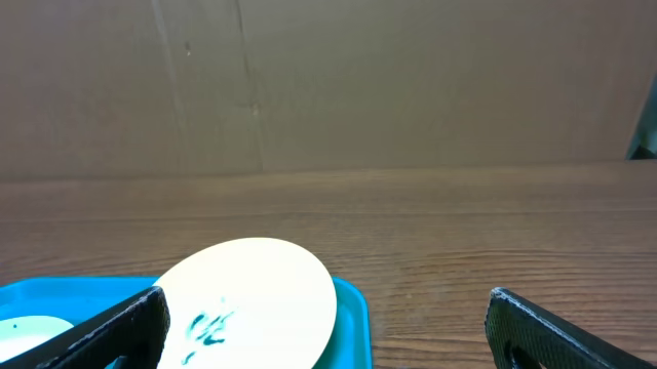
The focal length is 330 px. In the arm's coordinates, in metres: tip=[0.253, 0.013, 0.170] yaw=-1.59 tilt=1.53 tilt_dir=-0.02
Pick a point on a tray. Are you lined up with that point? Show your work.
Tray: at (67, 297)
Spot straight below the gripper: below the picture
Gap right in the picture ≈ -0.297 m
Gap up in the picture ≈ 0.196 m
Picture right, in the arm's axes = (cos(yaw), sin(yaw)) = (cos(-1.59), sin(-1.59)) = (-0.019, -1.000)
Picture up, in the arm's axes = (-sin(yaw), cos(yaw)) = (1.000, -0.019)
Move = gap right × picture right + gap up × picture up = -0.297 × (-0.019, -1.000) + 0.196 × (1.000, -0.019) = (0.202, 0.293) m
Target = tip + move = (0.253, 0.013) + (0.202, 0.293) = (0.455, 0.306) m
Length of the move = √(0.202² + 0.293²) = 0.356 m
Lined up (within 0.02 m)? 0.356 ≥ 0.02, so no
